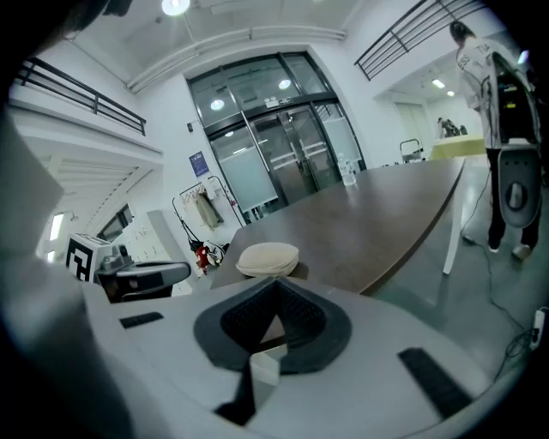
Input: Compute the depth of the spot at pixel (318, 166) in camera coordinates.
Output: Estimated at 292.4 cm.
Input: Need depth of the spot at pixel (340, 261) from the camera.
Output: Roughly 21.5 cm.
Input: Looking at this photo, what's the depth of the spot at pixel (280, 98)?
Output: 254.0 cm from the camera.
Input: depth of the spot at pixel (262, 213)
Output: About 296.8 cm.
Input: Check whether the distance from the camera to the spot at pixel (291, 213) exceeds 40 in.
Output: no
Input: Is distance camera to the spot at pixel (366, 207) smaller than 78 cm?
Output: yes
